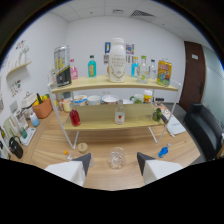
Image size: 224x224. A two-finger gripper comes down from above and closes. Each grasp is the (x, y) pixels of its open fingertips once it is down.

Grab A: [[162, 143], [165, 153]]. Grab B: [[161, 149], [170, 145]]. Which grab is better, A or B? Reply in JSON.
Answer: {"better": "B", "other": "blocked"}

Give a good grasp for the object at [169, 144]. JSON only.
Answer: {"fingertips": [[163, 145], [169, 150]]}

